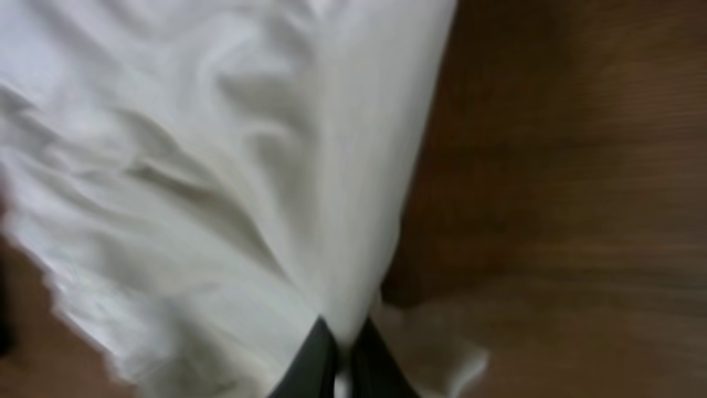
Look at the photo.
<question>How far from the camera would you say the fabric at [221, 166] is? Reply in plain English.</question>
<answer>Estimated at 22.7 cm.</answer>
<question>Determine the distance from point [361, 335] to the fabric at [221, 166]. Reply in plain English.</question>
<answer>Around 17.9 cm, point to point.</answer>
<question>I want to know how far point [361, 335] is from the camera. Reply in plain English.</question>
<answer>7.7 cm.</answer>
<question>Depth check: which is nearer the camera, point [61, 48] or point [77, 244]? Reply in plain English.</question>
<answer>Point [61, 48] is the nearer one.</answer>
